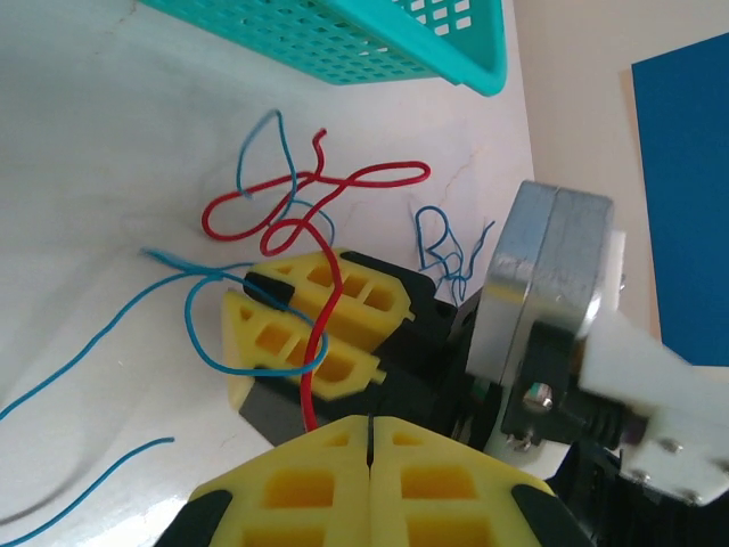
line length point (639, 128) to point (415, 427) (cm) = 68.2
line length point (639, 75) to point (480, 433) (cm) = 66.1
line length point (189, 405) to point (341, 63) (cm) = 19.4
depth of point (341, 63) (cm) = 24.8
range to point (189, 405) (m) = 0.203
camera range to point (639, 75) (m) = 0.607
